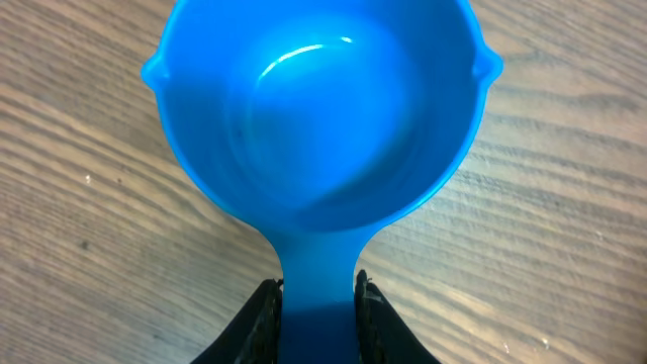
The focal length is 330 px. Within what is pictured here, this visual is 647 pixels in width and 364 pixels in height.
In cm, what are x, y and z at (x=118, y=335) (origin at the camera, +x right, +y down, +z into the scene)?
(-9.9, 7.3, 15.6)

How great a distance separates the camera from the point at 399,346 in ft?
0.198

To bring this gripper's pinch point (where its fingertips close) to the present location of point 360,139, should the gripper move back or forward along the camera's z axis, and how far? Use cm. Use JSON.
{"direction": "forward", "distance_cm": 2.8}

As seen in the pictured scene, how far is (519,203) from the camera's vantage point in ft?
0.511

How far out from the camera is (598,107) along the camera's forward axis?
15.5 cm

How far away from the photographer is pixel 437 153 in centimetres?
9.7

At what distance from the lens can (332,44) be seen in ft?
0.417

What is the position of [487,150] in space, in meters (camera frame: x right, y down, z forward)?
(0.077, -0.015, 0.155)

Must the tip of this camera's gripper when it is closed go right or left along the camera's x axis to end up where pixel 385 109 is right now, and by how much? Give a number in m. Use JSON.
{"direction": "right", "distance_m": 0.024}

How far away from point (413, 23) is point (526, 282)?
0.131m

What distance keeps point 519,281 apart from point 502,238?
0.023m

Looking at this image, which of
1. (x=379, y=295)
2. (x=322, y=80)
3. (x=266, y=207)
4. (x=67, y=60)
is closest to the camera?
(x=379, y=295)

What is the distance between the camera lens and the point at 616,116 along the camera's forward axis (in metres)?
0.155

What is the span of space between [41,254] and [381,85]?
0.174 m

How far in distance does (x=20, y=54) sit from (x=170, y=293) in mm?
132

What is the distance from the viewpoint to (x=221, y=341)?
0.062 meters

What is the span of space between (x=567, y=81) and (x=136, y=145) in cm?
20.6

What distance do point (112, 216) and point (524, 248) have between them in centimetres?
19.7

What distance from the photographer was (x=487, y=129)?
0.507ft

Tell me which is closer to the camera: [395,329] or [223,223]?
[395,329]

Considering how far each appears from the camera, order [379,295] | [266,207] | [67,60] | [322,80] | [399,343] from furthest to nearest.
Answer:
[67,60] > [322,80] > [266,207] > [379,295] > [399,343]

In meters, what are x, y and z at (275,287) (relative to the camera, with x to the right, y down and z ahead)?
(-0.013, 0.028, 0.088)

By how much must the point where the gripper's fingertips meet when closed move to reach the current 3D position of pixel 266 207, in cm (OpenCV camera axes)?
(-1.8, -2.6, 1.0)

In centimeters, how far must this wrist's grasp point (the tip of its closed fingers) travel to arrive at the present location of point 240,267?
7.2

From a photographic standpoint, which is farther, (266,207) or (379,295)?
(266,207)

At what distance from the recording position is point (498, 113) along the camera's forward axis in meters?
0.154

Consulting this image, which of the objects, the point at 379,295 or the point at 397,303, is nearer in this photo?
the point at 379,295
